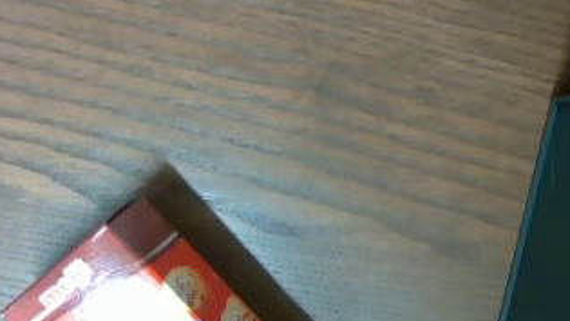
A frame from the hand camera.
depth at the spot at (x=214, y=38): 28.1 centimeters
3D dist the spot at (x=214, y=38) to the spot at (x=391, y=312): 15.6 centimeters
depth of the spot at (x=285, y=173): 28.5 centimeters
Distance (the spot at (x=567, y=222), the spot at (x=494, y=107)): 6.8 centimeters
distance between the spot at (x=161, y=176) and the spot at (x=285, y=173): 5.7 centimeters
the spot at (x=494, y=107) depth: 27.2 centimeters
